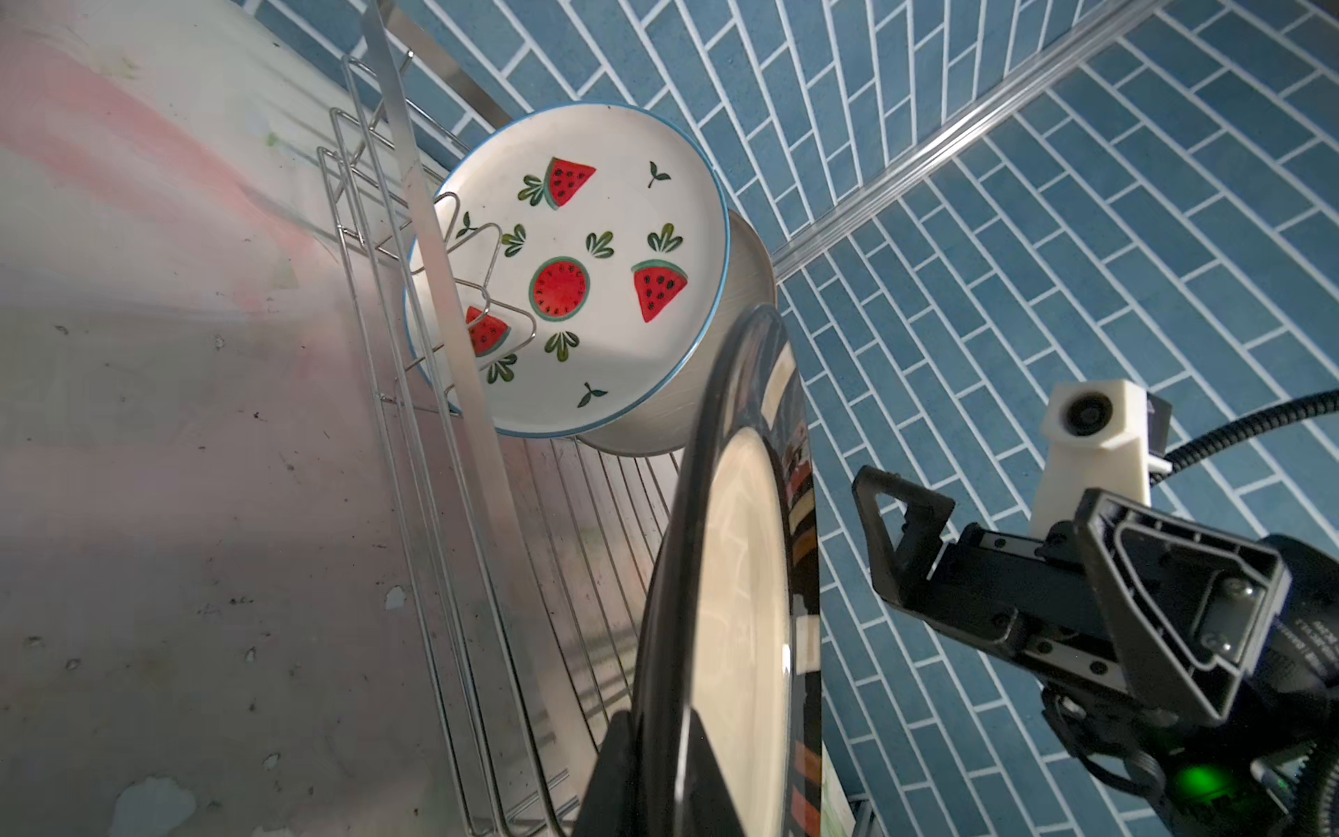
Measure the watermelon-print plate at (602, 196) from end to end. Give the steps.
Physical size ≈ 19.8 cm
Opposite edges: (556, 108), (633, 407)
Size in pixels = √((633 - 556)² + (407 - 108)²) = 309 px
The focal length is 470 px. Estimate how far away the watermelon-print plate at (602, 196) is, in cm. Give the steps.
Distance from the camera = focal length · physical size / size in pixels = 470 · 19.8 / 309 = 30.1 cm
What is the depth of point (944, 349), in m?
0.662
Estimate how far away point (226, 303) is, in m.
0.229
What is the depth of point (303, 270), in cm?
27.3
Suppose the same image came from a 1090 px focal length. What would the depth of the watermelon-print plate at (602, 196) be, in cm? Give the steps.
Distance from the camera = focal length · physical size / size in pixels = 1090 · 19.8 / 309 = 69.8 cm
